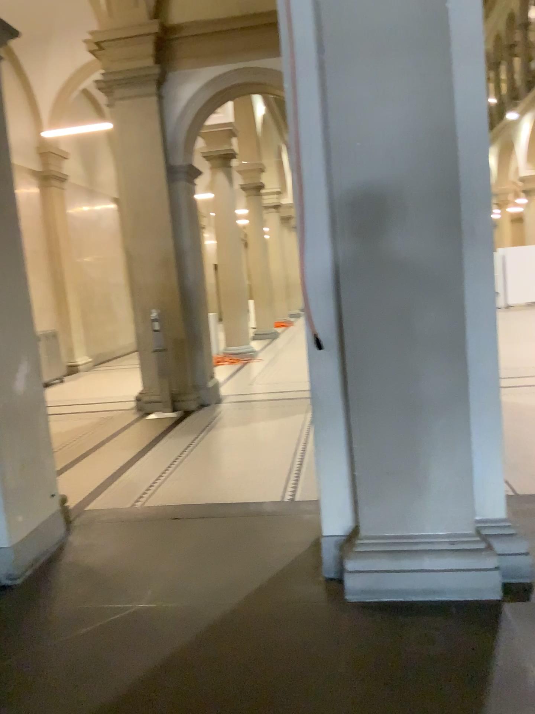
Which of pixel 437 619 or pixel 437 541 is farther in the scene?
pixel 437 541

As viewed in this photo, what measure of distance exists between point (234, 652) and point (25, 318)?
2285 millimetres

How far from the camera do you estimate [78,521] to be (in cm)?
413

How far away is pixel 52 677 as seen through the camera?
8.03ft

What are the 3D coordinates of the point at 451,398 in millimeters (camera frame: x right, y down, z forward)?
(872, 234, 2797)

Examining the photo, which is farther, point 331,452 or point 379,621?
point 331,452

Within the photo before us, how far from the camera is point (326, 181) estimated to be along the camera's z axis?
2770 millimetres

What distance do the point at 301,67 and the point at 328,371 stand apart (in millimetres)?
1439

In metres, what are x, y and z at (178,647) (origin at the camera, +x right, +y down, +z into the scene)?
(-0.38, 1.30, 2.59)

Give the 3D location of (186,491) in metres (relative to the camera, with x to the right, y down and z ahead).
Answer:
(-0.61, 1.08, 4.51)

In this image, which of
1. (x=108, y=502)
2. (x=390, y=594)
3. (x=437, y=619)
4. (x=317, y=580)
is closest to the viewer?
(x=437, y=619)

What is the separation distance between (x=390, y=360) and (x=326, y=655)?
130cm

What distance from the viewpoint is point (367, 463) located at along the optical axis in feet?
9.36

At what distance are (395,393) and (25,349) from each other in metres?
2.22

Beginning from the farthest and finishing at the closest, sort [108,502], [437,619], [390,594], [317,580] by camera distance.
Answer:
[108,502]
[317,580]
[390,594]
[437,619]

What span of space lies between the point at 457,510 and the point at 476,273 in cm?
114

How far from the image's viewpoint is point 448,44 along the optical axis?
2607 millimetres

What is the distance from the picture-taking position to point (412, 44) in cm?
259

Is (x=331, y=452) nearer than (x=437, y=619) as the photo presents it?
No

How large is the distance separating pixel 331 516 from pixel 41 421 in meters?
1.93

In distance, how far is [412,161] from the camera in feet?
8.69

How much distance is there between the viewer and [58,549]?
374 cm

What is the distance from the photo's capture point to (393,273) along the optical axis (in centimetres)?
272
